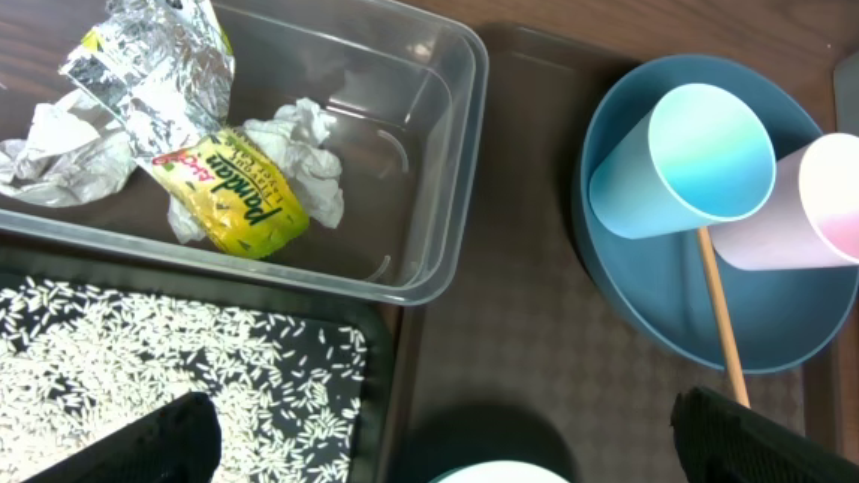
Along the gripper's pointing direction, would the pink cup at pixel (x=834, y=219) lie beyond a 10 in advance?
No

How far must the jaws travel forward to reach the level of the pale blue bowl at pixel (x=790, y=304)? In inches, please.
7.8 in

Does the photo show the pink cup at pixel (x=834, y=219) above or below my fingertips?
Above

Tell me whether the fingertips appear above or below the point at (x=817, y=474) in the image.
Above

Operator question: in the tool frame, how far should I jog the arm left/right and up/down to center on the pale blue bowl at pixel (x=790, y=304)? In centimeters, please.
Right by 22.9 cm; down by 10.3 cm

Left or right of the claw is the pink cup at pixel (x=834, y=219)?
Right

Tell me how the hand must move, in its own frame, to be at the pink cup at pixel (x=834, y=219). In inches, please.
Right by 9.4 in; down by 1.7 in; forward by 7.9 in

